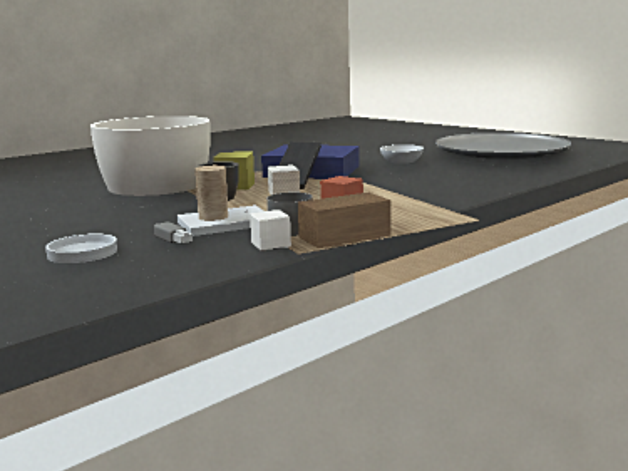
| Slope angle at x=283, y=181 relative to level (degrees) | 90° |
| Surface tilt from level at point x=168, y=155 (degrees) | 83° |
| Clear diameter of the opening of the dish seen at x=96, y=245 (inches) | 2.1 inches |
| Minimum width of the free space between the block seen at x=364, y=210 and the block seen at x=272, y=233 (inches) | 0.6 inches |
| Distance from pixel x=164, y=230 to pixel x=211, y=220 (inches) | 2.1 inches |
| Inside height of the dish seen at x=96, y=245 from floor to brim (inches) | 0.3 inches |
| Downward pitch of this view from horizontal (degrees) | 16° |
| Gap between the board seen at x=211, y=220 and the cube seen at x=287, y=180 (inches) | 2.7 inches |
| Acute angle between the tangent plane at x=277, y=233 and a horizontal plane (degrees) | 90° |
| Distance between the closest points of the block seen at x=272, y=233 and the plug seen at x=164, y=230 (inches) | 2.1 inches |
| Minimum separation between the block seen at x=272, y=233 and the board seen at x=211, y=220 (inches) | 2.0 inches |
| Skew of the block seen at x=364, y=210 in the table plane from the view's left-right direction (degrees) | 26° |
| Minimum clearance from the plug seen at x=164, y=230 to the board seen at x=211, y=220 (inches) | 0.3 inches |
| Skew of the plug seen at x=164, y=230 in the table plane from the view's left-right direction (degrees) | 52° |
